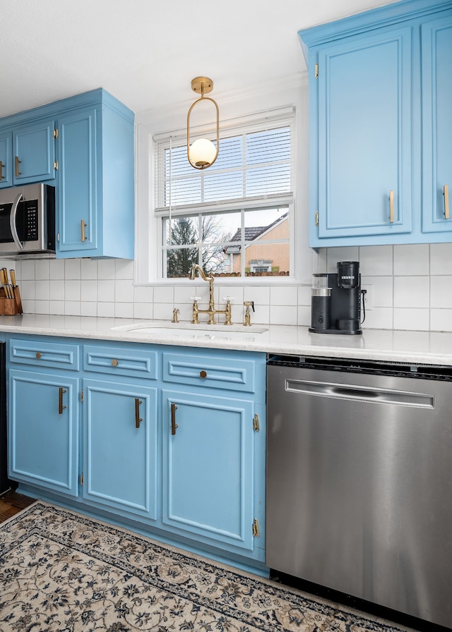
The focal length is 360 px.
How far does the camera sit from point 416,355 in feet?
4.07

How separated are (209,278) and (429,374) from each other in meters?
1.38

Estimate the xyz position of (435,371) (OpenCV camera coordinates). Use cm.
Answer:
(71, 19, 124)

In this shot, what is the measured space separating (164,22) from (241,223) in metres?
1.10

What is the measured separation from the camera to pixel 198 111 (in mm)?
2408

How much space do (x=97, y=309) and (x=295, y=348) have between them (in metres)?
1.85

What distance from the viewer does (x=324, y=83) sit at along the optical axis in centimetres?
173

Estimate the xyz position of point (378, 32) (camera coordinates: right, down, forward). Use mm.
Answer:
(690, -1280, 1636)

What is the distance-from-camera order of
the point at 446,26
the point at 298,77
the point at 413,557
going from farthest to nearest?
the point at 298,77, the point at 446,26, the point at 413,557

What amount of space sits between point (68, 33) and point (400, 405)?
228cm

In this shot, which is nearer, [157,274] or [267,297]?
[267,297]

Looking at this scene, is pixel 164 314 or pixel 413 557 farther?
pixel 164 314

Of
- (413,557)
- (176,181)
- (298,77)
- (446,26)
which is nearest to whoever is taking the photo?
(413,557)

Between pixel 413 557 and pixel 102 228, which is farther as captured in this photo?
pixel 102 228

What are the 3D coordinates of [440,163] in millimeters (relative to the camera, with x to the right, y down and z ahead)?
(921, -657, 1557)

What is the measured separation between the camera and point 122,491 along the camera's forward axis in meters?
1.79

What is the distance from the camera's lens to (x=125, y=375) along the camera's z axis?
178 cm

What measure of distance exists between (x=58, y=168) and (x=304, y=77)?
167cm

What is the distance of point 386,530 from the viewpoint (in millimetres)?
1280

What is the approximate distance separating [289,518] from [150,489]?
2.22 feet

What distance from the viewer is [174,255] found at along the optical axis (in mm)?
2621

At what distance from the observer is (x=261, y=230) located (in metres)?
2.34

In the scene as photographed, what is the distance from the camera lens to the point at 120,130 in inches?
97.0
